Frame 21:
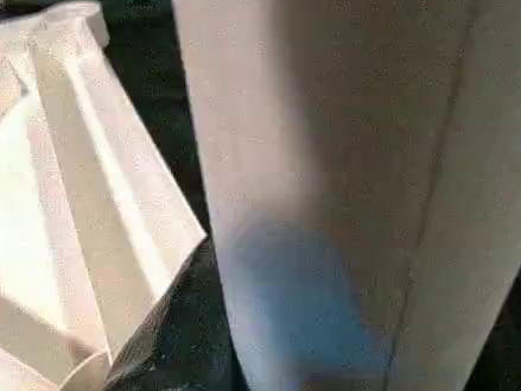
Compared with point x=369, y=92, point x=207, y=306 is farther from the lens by 36 millimeters.
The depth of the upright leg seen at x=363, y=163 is 43 millimeters.
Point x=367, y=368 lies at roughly 60 millimeters from the camera.
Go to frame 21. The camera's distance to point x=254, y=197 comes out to 52 millimeters.
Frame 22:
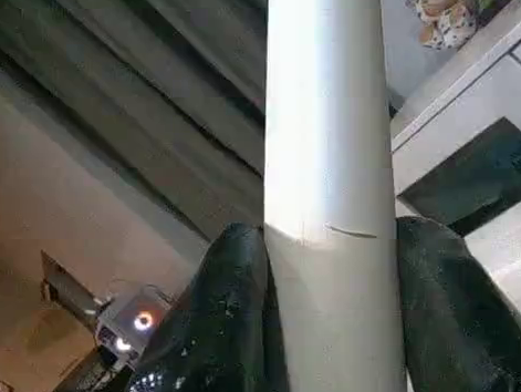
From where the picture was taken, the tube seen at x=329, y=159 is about 103 millimeters away.
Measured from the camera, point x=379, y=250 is 98 millimeters away.
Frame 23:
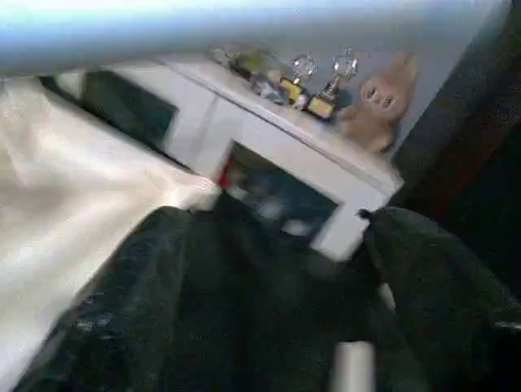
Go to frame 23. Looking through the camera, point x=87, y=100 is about 767 millimeters away.
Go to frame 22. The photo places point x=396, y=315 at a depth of 96 millimeters.
